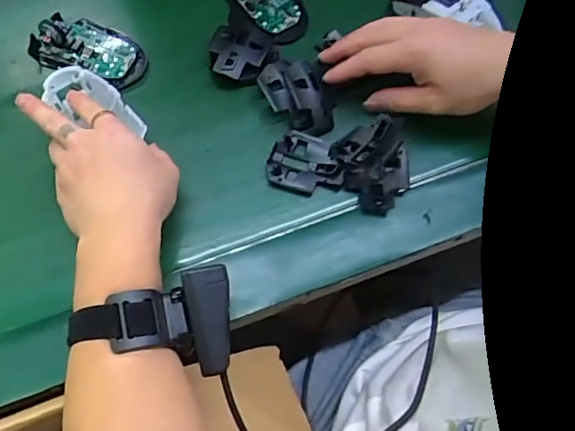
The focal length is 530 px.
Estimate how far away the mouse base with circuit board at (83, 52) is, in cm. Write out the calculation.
Edges: (31, 34), (147, 68)
Actual size ≈ 11.9 cm
Apparent size = √((147 - 31)² + (68 - 34)²) = 121 px
Depth = focal length · actual size / apparent size = 530 · 11.9 / 121 = 52.1 cm
